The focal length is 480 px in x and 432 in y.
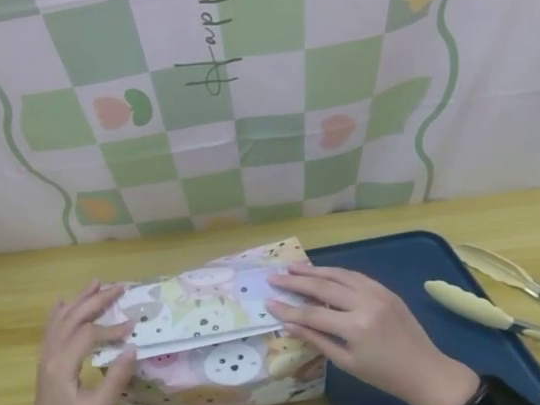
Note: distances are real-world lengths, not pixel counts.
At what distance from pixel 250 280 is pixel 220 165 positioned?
24.8cm

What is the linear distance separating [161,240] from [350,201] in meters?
0.296

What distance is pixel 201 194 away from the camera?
2.200 ft

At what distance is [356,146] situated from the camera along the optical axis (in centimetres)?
64.7

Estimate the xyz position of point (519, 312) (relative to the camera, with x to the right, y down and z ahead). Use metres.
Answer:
(0.281, 0.139, 0.580)

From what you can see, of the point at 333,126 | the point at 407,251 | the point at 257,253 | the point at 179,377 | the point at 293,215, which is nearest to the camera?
the point at 179,377

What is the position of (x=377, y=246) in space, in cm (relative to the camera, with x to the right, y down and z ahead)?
(14.6, 6.8, 68.1)

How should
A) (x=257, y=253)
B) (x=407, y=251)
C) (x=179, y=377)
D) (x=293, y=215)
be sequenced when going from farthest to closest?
1. (x=293, y=215)
2. (x=407, y=251)
3. (x=257, y=253)
4. (x=179, y=377)

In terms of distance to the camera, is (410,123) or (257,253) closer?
(257,253)

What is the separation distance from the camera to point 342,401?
1.624 ft

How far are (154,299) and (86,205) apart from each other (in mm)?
309

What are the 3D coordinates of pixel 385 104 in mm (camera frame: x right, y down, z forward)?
(139, -133, 604)

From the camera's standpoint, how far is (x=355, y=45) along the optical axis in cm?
52.0

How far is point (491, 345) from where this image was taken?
1.874 ft

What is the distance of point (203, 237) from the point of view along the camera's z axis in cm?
73.7

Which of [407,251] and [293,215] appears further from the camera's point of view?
[293,215]

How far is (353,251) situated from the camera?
67.9 cm

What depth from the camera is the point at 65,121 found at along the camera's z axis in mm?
528

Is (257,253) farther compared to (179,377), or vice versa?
(257,253)

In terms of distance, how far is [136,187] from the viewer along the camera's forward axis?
637 mm

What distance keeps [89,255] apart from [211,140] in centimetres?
30.1

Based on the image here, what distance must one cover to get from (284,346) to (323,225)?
334 millimetres

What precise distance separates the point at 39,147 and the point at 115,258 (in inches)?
9.53
